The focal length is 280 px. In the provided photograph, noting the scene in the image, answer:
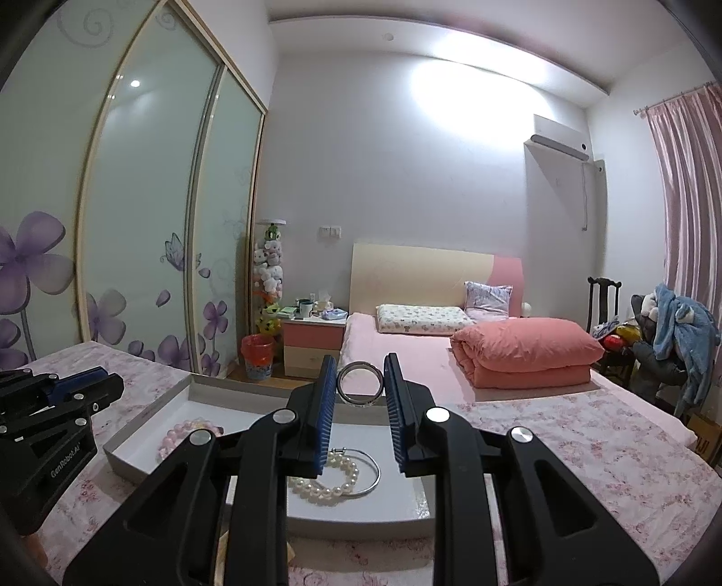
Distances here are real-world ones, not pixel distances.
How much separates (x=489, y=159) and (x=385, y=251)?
4.300ft

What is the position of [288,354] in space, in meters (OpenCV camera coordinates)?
(-0.532, 0.452, 1.979)

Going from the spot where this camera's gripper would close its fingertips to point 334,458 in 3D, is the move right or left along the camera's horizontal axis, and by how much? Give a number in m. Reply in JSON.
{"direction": "left", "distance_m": 0.029}

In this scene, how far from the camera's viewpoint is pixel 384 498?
0.208m

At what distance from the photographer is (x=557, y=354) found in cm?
97.0

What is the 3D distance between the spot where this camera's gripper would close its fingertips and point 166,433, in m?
0.295

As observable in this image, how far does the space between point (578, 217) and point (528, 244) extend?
0.784 metres

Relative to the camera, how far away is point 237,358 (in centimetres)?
207.9

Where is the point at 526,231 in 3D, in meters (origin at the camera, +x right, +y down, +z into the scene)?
(1.509, -0.559, 2.169)

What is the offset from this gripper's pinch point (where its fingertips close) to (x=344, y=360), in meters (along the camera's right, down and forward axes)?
(-0.081, 0.299, 1.220)

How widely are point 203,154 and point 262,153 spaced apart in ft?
3.093

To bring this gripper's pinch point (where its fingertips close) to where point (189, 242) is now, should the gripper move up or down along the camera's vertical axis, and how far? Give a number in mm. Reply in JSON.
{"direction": "up", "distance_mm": 323}

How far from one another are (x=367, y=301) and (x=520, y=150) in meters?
2.059

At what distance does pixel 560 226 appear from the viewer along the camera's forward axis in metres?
2.152

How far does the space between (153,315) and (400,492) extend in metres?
1.393

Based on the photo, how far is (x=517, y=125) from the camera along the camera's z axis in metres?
2.047

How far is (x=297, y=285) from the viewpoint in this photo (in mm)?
2268

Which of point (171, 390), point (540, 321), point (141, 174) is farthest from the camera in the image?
point (540, 321)

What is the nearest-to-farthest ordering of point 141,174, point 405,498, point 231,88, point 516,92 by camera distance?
point 405,498 < point 141,174 < point 231,88 < point 516,92

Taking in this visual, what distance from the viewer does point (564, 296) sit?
221.7 cm

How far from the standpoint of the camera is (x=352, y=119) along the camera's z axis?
2099 millimetres

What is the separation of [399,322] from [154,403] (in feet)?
5.294

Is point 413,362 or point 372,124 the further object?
point 372,124

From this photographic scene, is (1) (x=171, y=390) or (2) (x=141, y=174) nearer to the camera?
(1) (x=171, y=390)

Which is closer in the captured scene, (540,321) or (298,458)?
(298,458)

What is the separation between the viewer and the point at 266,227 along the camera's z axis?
7.019ft

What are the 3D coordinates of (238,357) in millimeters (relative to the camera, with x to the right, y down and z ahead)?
(-1004, 533, 2095)
